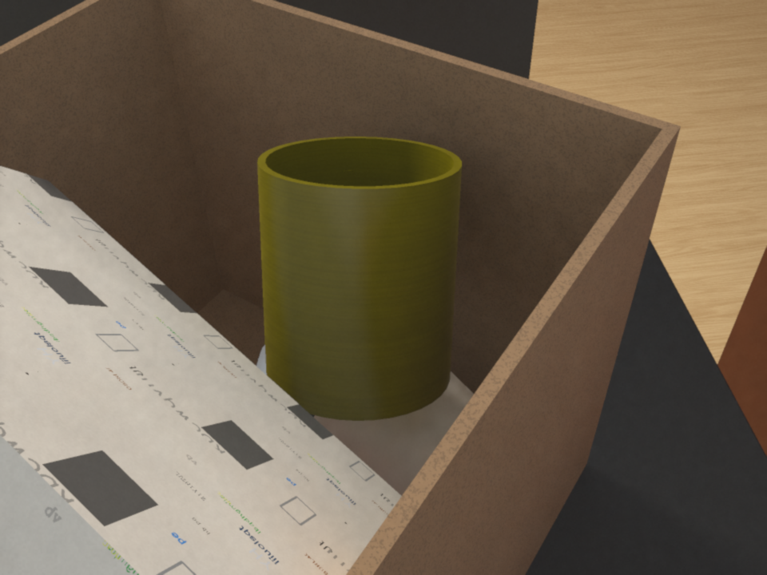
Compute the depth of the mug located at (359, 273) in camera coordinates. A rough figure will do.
roughly 30 centimeters
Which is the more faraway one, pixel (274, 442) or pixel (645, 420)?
pixel (645, 420)
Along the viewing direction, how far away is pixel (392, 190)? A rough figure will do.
roughly 29 centimeters
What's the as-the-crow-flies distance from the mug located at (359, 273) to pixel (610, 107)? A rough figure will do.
roughly 11 centimeters
